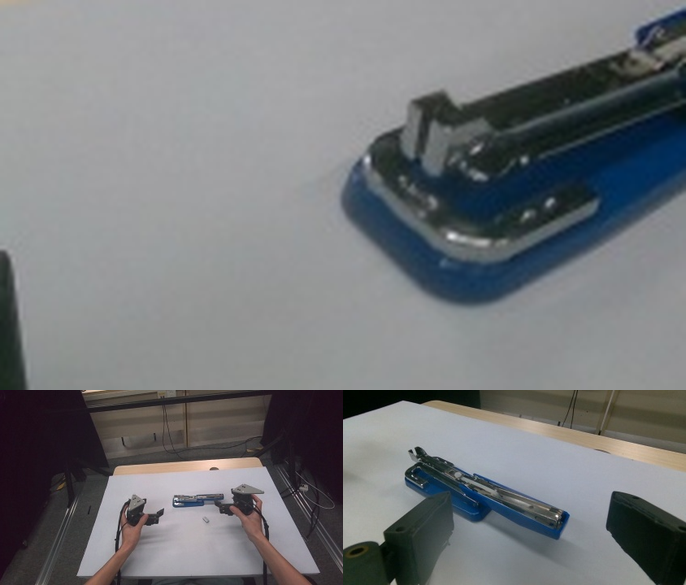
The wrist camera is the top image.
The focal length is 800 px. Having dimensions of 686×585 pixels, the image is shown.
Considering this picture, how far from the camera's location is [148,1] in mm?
313

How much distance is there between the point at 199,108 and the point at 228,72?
0.079ft

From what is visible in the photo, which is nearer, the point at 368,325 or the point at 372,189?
the point at 368,325

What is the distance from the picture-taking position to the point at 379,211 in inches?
8.39

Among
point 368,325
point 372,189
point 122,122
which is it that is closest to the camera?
point 368,325

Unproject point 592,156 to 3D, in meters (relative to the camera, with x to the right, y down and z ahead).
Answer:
(0.070, -0.011, 0.229)

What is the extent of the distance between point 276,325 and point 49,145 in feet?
0.329

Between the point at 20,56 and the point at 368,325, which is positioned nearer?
the point at 368,325

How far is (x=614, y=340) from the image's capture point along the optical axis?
19.6cm

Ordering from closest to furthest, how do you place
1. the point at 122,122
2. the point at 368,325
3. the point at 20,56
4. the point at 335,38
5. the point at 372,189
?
the point at 368,325 → the point at 372,189 → the point at 122,122 → the point at 20,56 → the point at 335,38

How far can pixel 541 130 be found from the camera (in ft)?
0.707

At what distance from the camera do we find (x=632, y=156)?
237 millimetres

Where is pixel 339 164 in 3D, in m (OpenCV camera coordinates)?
(-0.001, -0.009, 0.243)

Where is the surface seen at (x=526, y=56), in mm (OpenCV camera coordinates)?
(67, -50, 298)

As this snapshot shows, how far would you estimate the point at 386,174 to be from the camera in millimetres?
211

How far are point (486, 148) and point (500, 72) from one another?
3.58 inches

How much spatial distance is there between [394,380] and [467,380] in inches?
0.67

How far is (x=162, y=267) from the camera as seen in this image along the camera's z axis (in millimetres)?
205

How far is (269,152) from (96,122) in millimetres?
57

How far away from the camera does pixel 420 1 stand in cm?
32.7

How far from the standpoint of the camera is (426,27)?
12.26 inches

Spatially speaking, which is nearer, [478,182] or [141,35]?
[478,182]

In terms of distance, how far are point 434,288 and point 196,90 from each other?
115 millimetres
